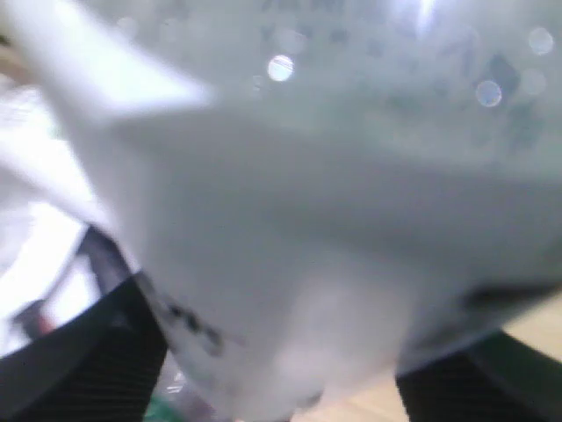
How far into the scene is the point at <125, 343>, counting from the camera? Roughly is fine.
9 cm.
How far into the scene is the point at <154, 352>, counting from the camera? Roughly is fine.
10 cm.
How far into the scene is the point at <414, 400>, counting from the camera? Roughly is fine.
10 cm.
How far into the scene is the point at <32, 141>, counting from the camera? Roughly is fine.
23 cm.
